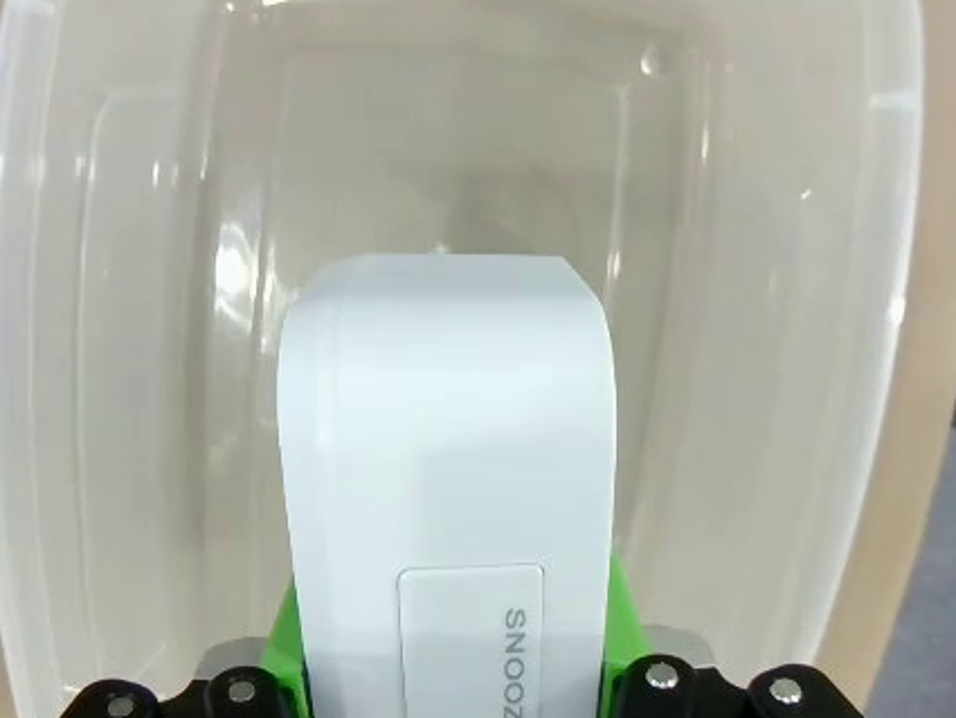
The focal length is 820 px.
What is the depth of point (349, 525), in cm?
11.4
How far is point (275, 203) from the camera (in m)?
0.269
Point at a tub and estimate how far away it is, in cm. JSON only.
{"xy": [43, 248], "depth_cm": 18.2}
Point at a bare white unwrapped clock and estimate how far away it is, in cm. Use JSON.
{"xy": [446, 485], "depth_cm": 11.3}
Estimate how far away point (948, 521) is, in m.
1.286
